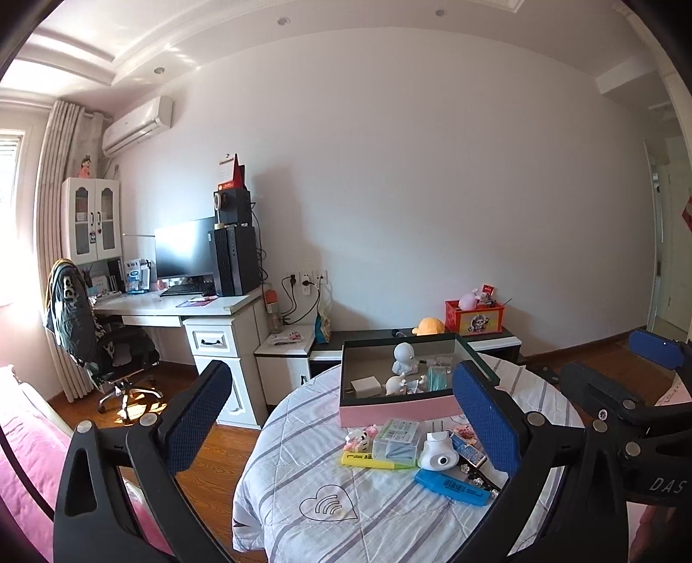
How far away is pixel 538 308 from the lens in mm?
1515

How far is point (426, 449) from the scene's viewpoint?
10.98 inches

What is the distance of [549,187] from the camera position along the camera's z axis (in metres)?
1.36

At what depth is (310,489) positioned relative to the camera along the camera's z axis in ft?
0.87

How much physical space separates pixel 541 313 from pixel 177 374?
2.86 m

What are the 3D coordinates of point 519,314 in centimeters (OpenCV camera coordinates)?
(124.8, 20.3, 153.8)

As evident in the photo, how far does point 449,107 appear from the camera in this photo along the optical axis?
1.35 m

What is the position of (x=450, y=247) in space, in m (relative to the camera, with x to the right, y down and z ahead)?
(0.674, -0.228, 1.517)

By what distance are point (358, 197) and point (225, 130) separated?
1067 millimetres

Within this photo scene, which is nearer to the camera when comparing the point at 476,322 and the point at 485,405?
the point at 485,405

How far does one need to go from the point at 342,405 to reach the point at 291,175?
146.3 cm

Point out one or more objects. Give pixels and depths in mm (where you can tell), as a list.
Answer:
- office chair (108,346)
- blue highlighter (452,487): 230 mm
- pink box (398,407): 383 mm
- computer (236,260): 1297 mm

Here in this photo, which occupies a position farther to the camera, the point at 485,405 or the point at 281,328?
the point at 281,328

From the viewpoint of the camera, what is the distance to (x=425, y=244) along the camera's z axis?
1.53m

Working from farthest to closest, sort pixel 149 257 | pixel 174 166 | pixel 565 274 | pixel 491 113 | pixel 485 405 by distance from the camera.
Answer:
1. pixel 149 257
2. pixel 174 166
3. pixel 565 274
4. pixel 491 113
5. pixel 485 405

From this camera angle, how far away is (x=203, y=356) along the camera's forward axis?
3.918ft

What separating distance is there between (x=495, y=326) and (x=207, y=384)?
1.60m

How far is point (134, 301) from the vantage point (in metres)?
1.43
